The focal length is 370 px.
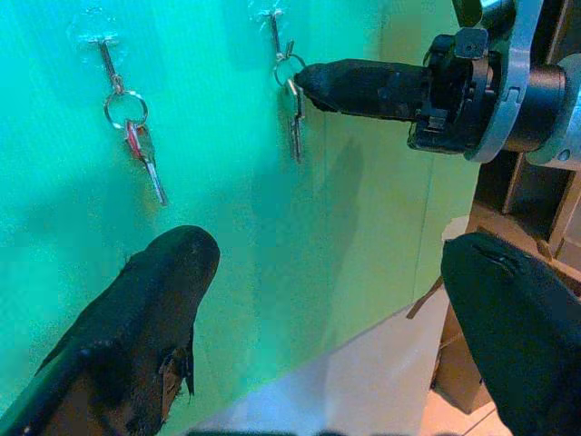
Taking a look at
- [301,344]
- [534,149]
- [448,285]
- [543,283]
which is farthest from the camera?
[301,344]

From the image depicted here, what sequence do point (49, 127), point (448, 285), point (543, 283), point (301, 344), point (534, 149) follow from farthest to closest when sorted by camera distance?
point (301, 344)
point (534, 149)
point (49, 127)
point (448, 285)
point (543, 283)

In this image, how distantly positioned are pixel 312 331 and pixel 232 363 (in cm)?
8.3

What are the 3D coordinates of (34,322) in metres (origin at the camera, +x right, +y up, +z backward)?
(-0.146, -0.059, -0.207)

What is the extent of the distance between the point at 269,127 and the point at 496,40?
13.0cm

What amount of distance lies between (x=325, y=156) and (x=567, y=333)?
0.713 feet

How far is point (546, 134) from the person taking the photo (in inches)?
7.49

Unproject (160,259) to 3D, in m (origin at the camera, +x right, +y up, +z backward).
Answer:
(-0.028, -0.009, -0.079)

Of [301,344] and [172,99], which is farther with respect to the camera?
[301,344]

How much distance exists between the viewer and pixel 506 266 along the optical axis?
77 mm

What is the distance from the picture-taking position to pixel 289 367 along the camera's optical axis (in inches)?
14.30

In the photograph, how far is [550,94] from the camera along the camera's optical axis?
179mm

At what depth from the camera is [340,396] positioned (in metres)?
0.450

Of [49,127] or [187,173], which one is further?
[187,173]

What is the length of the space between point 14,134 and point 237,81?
0.111m

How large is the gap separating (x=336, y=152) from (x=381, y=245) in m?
0.123

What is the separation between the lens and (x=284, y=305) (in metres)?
0.317

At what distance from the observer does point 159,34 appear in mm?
179

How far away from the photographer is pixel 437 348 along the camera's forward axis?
53.5 cm

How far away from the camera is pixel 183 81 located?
7.65 inches

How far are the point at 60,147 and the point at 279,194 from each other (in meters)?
0.134

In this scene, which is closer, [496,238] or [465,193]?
[496,238]

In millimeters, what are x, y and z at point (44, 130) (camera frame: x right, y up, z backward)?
(-115, 40, -170)
